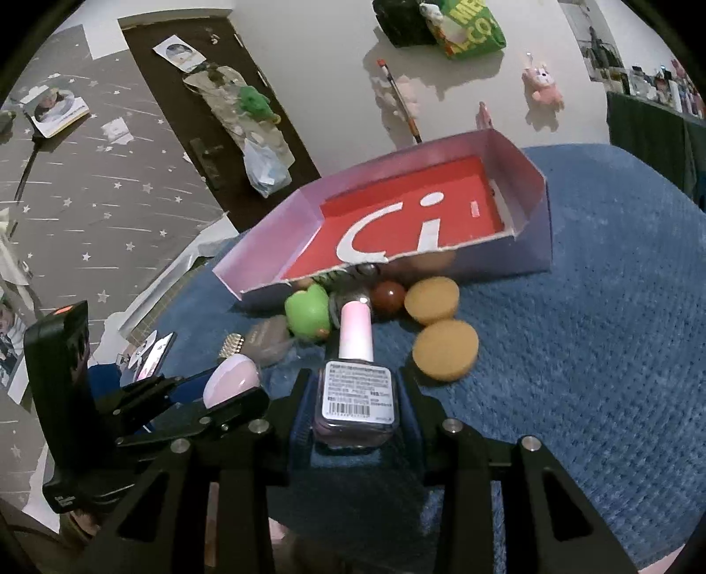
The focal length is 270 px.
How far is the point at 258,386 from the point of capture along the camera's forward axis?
176mm

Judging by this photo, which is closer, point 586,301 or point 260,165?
point 586,301

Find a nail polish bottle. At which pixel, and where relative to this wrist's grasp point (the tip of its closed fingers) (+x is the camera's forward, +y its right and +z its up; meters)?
(358, 398), offset (-0.025, 0.001, 0.000)

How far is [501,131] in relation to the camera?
1029 millimetres

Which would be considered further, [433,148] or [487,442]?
[433,148]

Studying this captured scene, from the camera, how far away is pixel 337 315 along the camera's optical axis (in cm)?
20.1

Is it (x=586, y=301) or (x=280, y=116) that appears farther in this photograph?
(x=280, y=116)

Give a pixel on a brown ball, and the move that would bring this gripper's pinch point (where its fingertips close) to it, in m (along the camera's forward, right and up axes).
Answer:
(387, 297), offset (0.059, 0.023, 0.043)

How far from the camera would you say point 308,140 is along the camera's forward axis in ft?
4.696

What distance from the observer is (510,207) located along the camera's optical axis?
228mm

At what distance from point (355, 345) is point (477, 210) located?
0.698 ft

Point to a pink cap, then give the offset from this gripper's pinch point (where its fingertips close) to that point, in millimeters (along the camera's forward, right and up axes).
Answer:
(355, 331), offset (7, 0, 24)

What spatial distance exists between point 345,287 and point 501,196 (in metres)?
0.203

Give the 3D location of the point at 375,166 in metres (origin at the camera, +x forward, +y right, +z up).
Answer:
(0.352, 0.031, 0.202)

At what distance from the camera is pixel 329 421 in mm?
96

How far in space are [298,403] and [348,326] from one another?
2.28 inches

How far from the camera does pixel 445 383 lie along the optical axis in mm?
141

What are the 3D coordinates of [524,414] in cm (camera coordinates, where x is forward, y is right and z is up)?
(10.5, 8.3, -5.2)

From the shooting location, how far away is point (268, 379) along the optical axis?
0.210m

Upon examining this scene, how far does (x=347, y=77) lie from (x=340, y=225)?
1.308m
